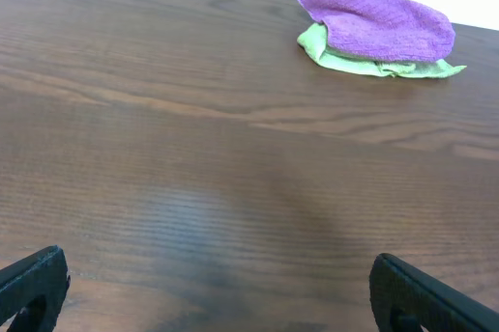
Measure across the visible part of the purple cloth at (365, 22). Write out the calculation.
Real span ≈ 18.8 cm
Edges: (308, 12), (454, 40)
Apparent span = √((454 - 308)² + (40 - 12)²) = 149 px
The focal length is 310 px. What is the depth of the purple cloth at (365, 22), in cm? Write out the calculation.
Distance from the camera = focal length · real span / apparent span = 310 · 18.8 / 149 = 39.1 cm
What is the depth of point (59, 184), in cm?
24.5
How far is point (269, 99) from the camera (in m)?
0.35
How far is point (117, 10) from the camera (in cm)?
42.4
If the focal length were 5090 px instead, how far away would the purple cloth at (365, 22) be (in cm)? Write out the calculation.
Distance from the camera = focal length · real span / apparent span = 5090 · 18.8 / 149 = 642.2 cm
